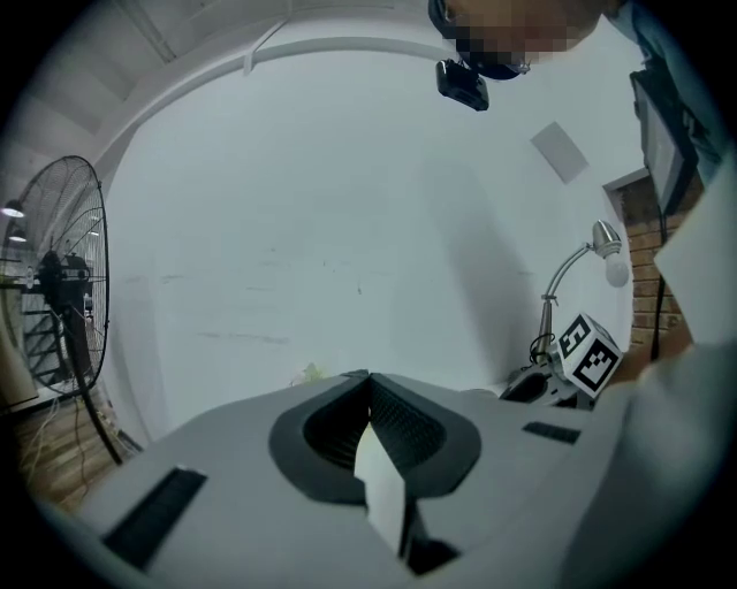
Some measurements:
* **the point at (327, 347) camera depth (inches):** 14.1
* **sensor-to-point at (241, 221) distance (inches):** 13.8
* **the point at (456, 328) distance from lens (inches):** 14.7
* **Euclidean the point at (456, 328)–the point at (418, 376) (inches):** 5.6
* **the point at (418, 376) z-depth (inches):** 14.4
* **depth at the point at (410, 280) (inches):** 14.6
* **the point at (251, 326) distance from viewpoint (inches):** 13.8
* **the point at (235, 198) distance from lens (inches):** 13.8
